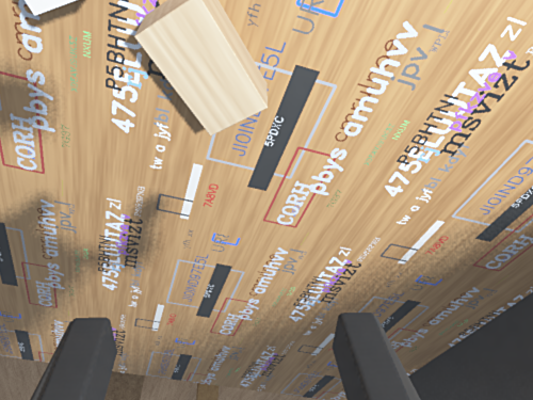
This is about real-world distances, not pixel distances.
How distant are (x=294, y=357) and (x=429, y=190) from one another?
0.379 meters

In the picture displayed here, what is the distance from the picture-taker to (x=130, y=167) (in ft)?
1.187

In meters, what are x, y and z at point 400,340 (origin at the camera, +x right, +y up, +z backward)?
(0.197, -0.209, -0.602)

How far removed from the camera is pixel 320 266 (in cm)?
47.1

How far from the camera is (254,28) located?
0.919 feet

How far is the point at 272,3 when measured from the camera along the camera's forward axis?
0.883 feet

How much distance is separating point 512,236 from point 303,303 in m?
0.249

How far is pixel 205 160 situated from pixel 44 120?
13.8 centimetres

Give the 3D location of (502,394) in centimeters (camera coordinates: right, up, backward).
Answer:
(29.7, -24.5, -51.8)

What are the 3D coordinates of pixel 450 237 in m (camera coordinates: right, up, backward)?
(0.195, -0.040, -0.438)

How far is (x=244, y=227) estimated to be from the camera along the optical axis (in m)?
0.422

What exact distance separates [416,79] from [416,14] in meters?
0.048

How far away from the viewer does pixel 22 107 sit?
12.41 inches

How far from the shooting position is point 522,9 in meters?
0.278

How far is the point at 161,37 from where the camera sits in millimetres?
246

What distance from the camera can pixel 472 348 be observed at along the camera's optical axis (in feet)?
1.898
